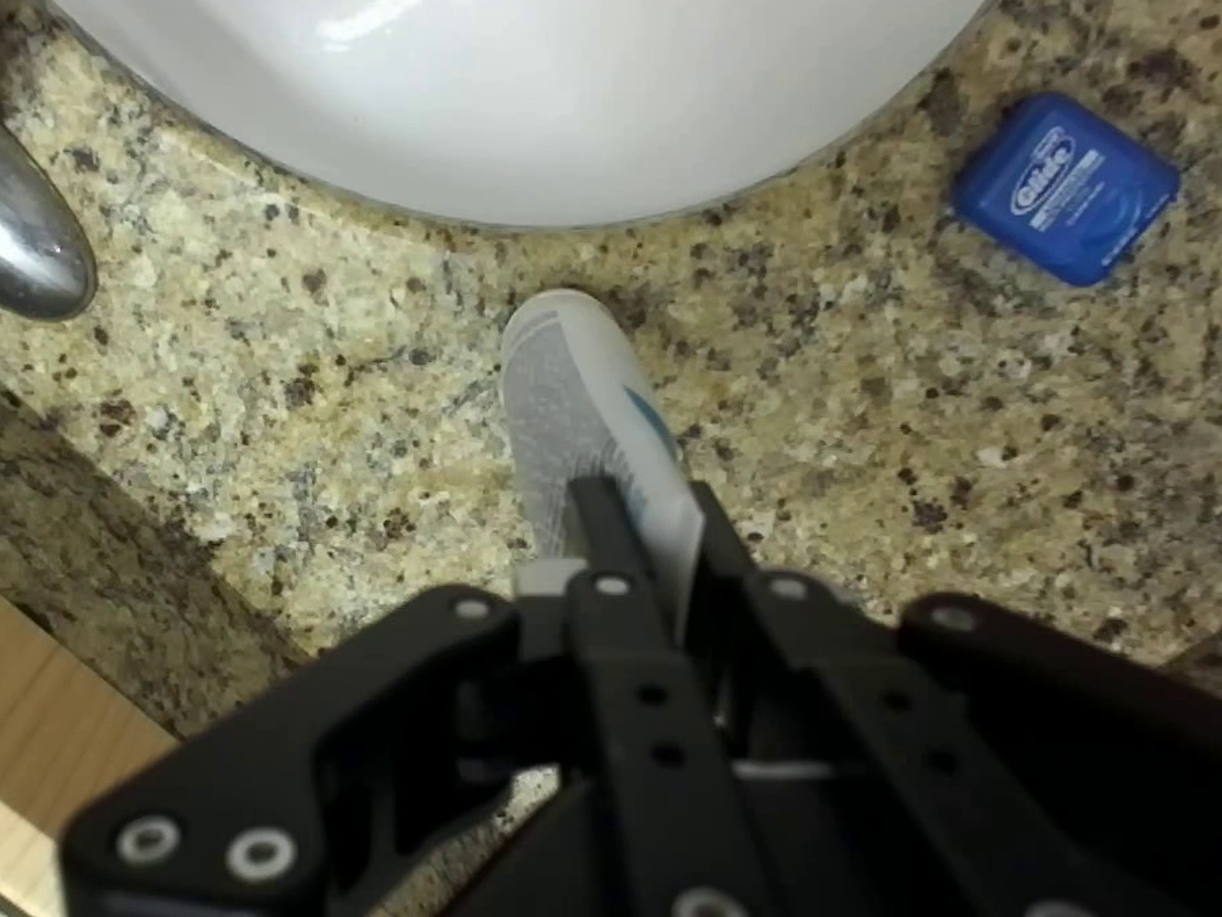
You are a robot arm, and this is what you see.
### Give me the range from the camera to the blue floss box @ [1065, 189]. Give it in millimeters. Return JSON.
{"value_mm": 284}

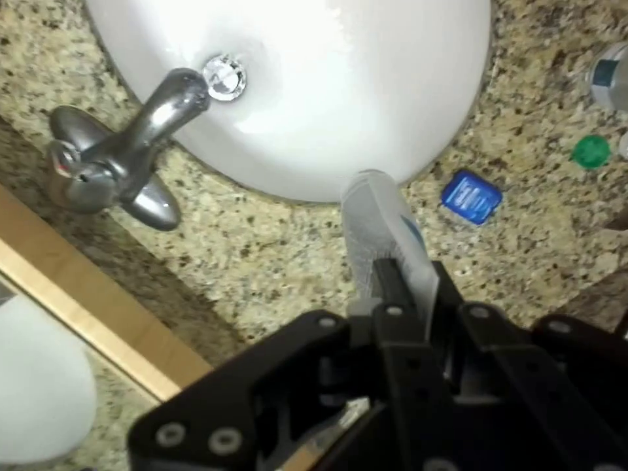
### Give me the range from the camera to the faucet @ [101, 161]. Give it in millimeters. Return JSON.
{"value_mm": 429}

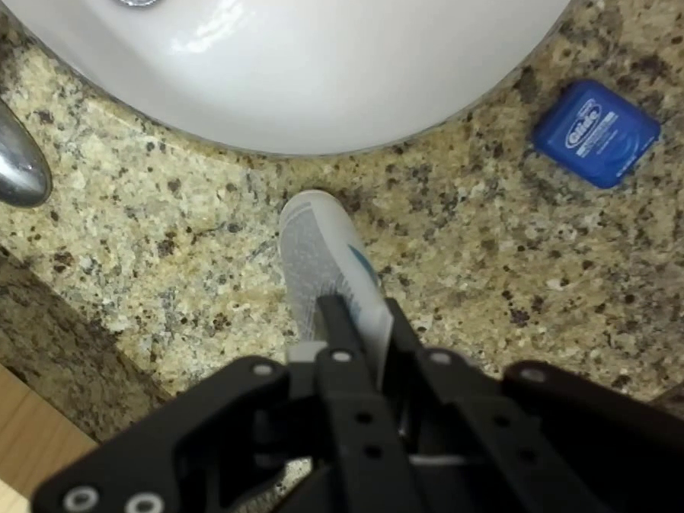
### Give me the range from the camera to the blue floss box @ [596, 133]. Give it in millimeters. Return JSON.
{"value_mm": 284}

